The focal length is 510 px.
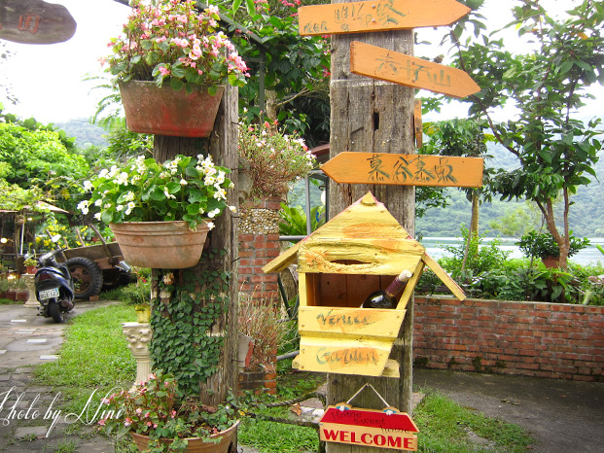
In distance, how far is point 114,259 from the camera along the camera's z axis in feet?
33.0

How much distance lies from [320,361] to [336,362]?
0.05m

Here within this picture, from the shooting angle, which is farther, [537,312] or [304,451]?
[537,312]

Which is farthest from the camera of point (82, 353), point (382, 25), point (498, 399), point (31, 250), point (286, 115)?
point (31, 250)

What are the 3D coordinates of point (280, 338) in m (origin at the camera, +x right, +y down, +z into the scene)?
(-0.20, 1.07, 4.89)

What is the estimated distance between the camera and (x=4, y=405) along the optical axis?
421 cm

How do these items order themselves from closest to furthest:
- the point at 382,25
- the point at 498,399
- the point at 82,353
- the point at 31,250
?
the point at 382,25 < the point at 498,399 < the point at 82,353 < the point at 31,250

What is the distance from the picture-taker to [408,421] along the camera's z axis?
6.64 feet

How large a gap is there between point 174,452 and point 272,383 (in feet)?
6.14

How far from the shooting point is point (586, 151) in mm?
5180

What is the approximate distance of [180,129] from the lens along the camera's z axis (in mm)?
2495

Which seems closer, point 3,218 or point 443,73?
point 443,73

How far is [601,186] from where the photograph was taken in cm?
1216

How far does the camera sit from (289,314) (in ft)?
18.5

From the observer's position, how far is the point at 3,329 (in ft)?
23.4

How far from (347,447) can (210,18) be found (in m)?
2.06

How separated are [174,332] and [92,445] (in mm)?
1416

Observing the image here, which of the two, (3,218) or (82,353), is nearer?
(82,353)

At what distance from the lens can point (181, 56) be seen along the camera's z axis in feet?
7.69

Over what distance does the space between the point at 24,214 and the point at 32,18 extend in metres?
8.74

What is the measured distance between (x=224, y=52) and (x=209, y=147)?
0.54 metres

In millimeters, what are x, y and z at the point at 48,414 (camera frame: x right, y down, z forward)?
(-2003, 1485, 4023)

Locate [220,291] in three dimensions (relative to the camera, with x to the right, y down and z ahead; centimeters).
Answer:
(-45, 36, 282)
